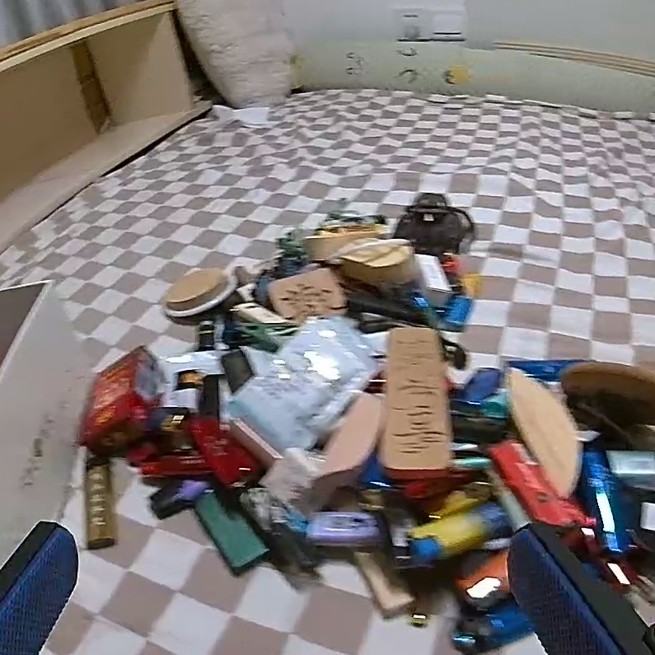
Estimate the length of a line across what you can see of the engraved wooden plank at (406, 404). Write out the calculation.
True size ~ 4.4 cm
Edge pixels: (383, 404), (448, 404)
Size in the image = 448 - 383 = 65 px
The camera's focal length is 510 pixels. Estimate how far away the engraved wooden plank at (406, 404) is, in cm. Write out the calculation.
Distance from the camera = focal length * true size / size in the image = 510 * 4.4 / 65 = 34.5 cm
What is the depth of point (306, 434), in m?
0.348
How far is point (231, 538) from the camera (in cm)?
31.6
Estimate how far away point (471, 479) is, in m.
0.292
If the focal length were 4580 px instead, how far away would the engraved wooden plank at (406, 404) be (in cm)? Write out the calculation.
Distance from the camera = focal length * true size / size in the image = 4580 * 4.4 / 65 = 310.0 cm
